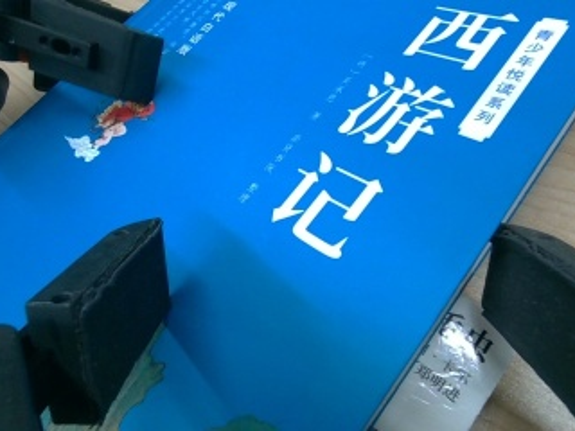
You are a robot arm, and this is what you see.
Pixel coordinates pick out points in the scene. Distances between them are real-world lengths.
[request] Can you estimate how far point [550, 299] is from point [250, 340]?
[reply] 58 millimetres.
[request] Give an estimate of the distance between point [327, 347] and point [536, 185].
[reply] 100 millimetres.
[request] Nearer to camera: point [550, 299], or point [261, 212]?
[reply] Point [550, 299].
[request] Estimate how far point [83, 164] lies from point [85, 295] in the physical scene.
[reply] 89 millimetres.
[request] Looking at this photo, would you say point [536, 185] is nearer to the camera than point [327, 347]? True or false?
[reply] False.
[request] Next: point [85, 295] or point [83, 164], which is closer to the camera?
[reply] Point [85, 295].
[request] How far away from the viewer does point [250, 340] sit?
[reply] 84 millimetres.
